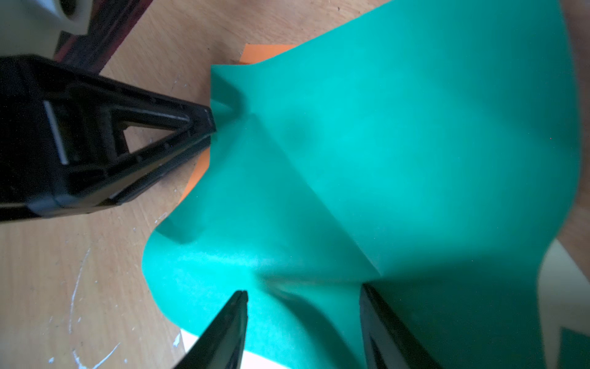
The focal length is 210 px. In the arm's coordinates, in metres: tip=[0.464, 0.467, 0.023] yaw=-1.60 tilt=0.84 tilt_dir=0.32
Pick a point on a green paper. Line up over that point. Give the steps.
Green paper: pixel (394, 169)
Where the gripper would land: (307, 296)
Gap right in the picture ≈ 0.047 m
Gap up in the picture ≈ 0.055 m
Picture right, in the arm's axes = (cos(yaw), sin(yaw)) = (cos(-1.60), sin(-1.60)) = (-0.029, -1.000)
Picture up, in the arm's axes = (-sin(yaw), cos(yaw)) = (1.000, -0.029)
Move = gap right * picture right + gap up * picture up = 0.047 * (-0.029, -1.000) + 0.055 * (1.000, -0.029) = (0.054, -0.049) m
Goal = tip + move = (0.464, 0.467) + (0.054, -0.049) = (0.518, 0.418) m
Length of the move = sqrt(0.054^2 + (-0.049)^2) = 0.073 m
Lined up before the move (within 0.02 m)? 0.073 >= 0.02, so no
